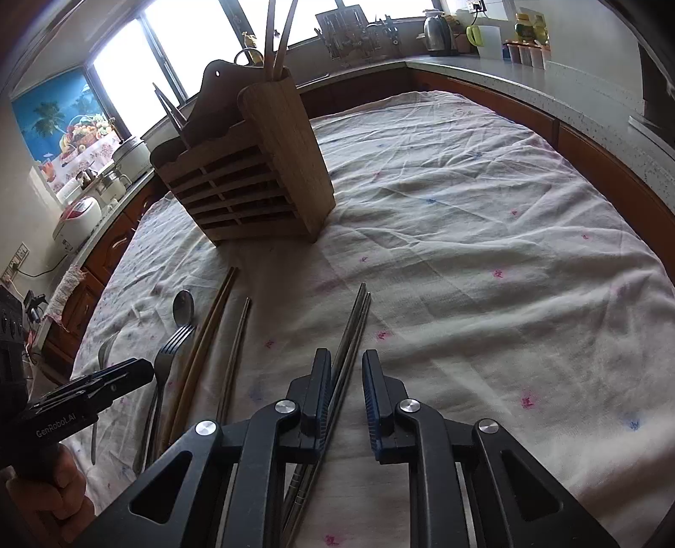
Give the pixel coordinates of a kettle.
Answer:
(437, 34)

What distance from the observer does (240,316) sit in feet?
0.632

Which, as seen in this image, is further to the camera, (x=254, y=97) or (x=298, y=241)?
(x=298, y=241)

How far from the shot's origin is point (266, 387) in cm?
14.6

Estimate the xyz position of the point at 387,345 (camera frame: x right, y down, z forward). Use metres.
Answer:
(0.028, 0.039, 0.139)

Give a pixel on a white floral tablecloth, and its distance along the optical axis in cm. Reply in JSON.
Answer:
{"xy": [486, 235], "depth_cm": 16.3}

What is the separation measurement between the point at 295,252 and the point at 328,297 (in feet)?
0.210

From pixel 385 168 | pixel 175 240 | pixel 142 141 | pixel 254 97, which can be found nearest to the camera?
pixel 254 97

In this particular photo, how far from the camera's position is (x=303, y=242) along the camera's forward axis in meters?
0.227

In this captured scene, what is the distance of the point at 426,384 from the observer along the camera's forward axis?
117 millimetres

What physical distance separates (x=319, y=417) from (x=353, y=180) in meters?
0.244

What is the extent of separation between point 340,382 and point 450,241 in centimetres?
11.9

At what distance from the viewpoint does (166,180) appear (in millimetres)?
213

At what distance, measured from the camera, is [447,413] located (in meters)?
0.103

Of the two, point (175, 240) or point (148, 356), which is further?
point (175, 240)

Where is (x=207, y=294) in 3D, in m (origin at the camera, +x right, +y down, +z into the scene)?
(-0.123, 0.018, 0.226)

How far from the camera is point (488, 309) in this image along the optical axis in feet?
0.425

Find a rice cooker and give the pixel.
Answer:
(79, 214)

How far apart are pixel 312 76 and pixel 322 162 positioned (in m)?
1.526

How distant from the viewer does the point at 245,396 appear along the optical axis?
0.477 ft
